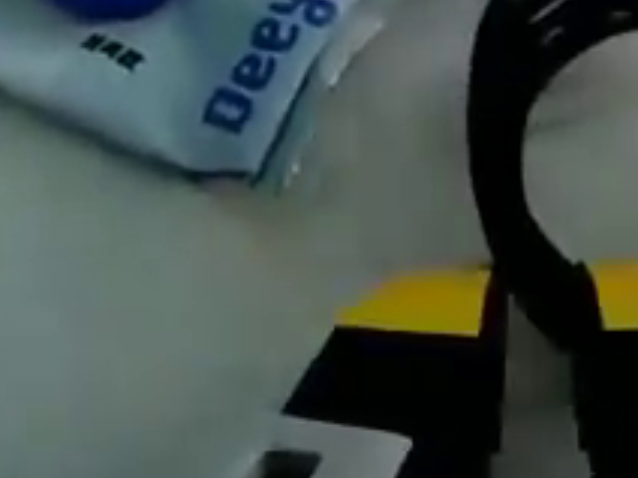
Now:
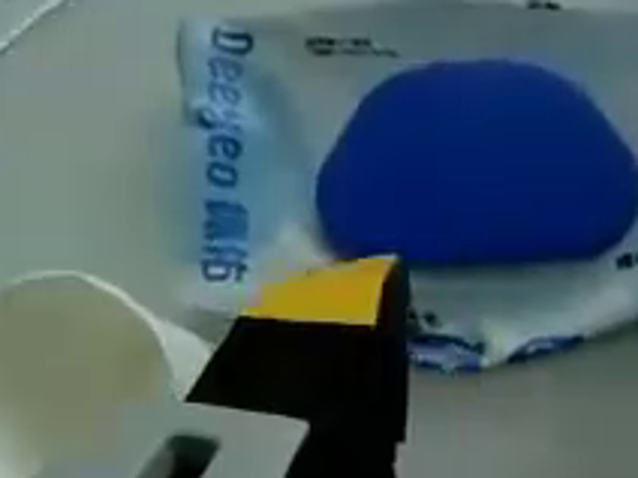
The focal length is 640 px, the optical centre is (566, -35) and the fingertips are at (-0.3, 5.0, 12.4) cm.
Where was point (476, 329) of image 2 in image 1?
out of view
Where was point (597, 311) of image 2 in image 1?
[19, 64]
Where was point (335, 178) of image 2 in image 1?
out of view
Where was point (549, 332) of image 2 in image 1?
out of view
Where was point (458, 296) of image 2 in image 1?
out of view
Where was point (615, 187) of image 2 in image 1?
out of view
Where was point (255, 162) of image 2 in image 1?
out of view
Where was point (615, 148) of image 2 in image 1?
out of view
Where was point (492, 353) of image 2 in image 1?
out of view
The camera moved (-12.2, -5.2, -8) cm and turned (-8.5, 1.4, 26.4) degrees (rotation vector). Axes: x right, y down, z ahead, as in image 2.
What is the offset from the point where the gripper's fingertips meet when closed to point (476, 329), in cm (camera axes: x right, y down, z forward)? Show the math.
Match in image 1: out of view, so can't triangulate
Depth ≈ 18.6 cm
Right of the camera ≈ -3.0 cm
Down from the camera ≈ 12.1 cm
Offset = (right, down, depth) - fingertips = (-3.0, 12.1, 18.6) - (-0.3, 5.0, 12.4) = (-2.7, 7.1, 6.2) cm
Is that point where the fingertips would close? no
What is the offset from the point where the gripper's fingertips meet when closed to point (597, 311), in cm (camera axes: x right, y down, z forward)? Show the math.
Match in image 1: (19, 64)
Lens distortion: too large to triangulate
Depth ≈ 19.4 cm
Right of the camera ≈ 1.1 cm
Down from the camera ≈ 11.7 cm
Offset = (right, down, depth) - fingertips = (1.1, 11.7, 19.4) - (-0.3, 5.0, 12.4) = (1.4, 6.7, 7.0) cm
Is that point where the fingertips would close? no
